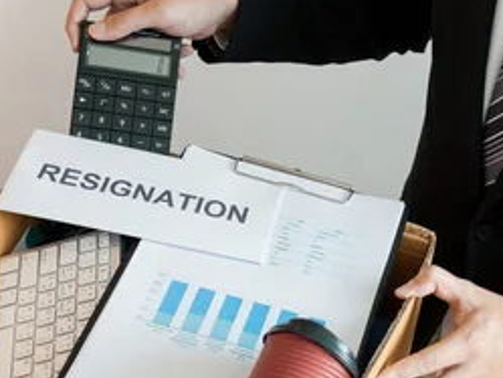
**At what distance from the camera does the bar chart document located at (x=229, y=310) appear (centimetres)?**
The bar chart document located at (x=229, y=310) is at a depth of 135 centimetres.

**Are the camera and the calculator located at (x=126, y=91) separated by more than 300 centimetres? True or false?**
False.

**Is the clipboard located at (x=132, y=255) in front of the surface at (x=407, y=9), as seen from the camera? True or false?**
True.

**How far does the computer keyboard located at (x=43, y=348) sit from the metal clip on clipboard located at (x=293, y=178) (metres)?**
The actual distance between the metal clip on clipboard located at (x=293, y=178) and the computer keyboard located at (x=43, y=348) is close to 0.28 metres.

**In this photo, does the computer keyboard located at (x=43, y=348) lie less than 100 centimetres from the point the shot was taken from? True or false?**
False.

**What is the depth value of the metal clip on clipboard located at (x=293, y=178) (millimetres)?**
The metal clip on clipboard located at (x=293, y=178) appears at a camera distance of 1442 millimetres.

